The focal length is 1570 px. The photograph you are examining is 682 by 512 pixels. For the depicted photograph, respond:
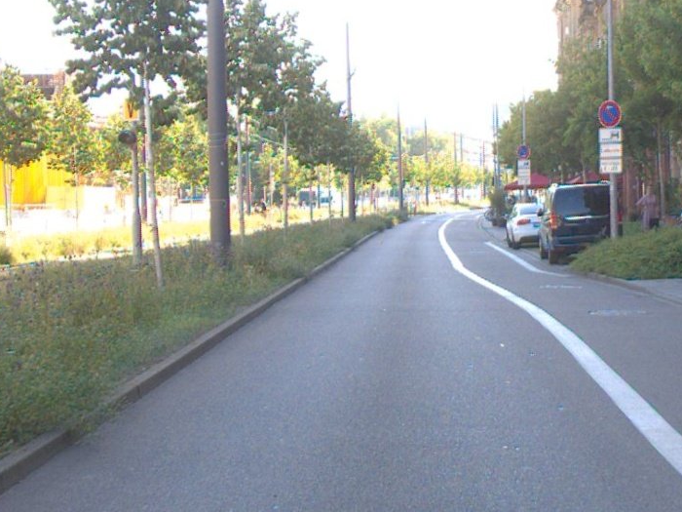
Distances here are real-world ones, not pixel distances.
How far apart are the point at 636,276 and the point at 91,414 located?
21357 mm

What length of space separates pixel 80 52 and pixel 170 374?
8.95m

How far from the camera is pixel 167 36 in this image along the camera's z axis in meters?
21.8

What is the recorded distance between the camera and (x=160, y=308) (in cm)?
1912

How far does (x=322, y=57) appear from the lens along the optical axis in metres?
41.5

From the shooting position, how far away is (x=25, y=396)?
965cm

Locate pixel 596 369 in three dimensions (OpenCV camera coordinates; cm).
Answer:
(240, 101, 1467)

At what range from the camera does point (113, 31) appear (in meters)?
22.2

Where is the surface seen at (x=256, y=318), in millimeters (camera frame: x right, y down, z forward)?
(-1091, 770, 20692)

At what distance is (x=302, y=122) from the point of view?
41995 mm

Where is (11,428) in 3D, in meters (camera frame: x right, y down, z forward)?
(-1.90, 0.95, 9.31)

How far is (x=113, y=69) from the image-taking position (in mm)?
21828

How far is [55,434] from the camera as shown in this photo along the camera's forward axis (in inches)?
398

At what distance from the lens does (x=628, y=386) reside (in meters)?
13.2

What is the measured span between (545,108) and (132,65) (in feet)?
133
